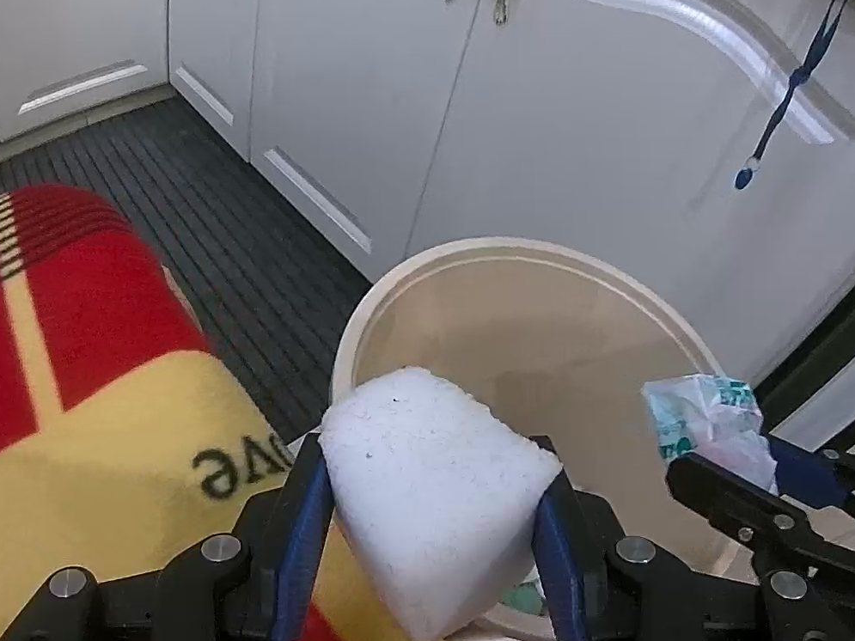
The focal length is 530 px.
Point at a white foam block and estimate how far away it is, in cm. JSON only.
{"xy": [436, 485], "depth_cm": 10.5}
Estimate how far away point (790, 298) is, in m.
0.373
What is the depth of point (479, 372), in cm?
45.5
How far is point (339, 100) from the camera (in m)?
0.697
